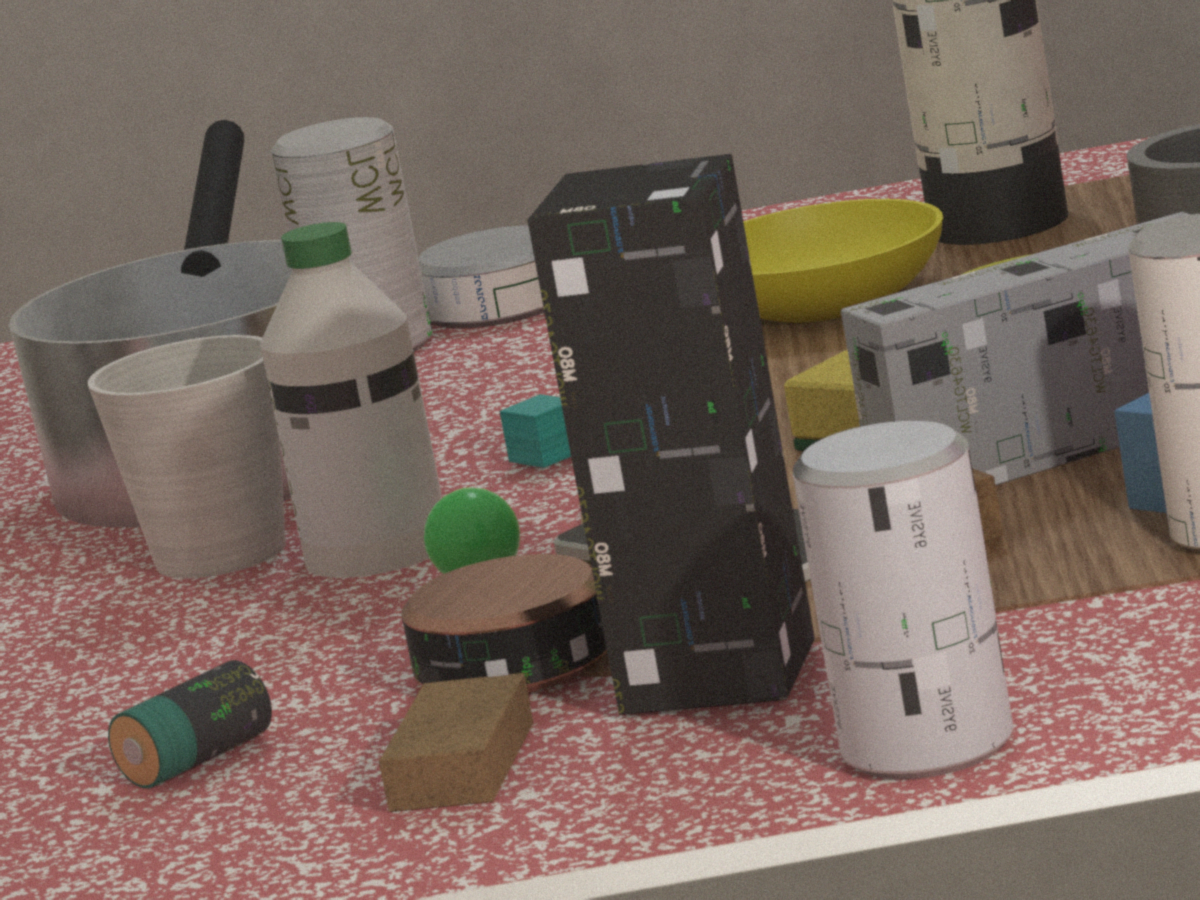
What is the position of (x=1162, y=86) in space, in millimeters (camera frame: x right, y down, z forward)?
(608, -393, 4849)

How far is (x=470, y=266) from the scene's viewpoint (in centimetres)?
241.5

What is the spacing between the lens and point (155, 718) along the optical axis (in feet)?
5.923

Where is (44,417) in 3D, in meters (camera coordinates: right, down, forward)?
(-0.271, -0.016, 2.192)

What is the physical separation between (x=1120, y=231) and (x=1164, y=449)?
0.683ft

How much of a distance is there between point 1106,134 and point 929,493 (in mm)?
3257

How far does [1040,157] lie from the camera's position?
2394 millimetres

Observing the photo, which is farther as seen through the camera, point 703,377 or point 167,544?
point 167,544

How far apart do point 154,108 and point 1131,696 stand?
3.083 meters

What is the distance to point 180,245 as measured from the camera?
4737mm

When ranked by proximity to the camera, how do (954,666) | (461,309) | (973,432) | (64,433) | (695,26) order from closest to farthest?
(954,666) → (973,432) → (64,433) → (461,309) → (695,26)

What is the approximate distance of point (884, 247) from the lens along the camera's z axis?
2366 mm

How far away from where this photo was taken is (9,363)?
253.2cm

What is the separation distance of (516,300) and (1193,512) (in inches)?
25.52

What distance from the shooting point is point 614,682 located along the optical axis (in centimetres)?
178.9

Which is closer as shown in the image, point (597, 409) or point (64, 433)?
point (597, 409)

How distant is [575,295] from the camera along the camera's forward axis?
1.741m
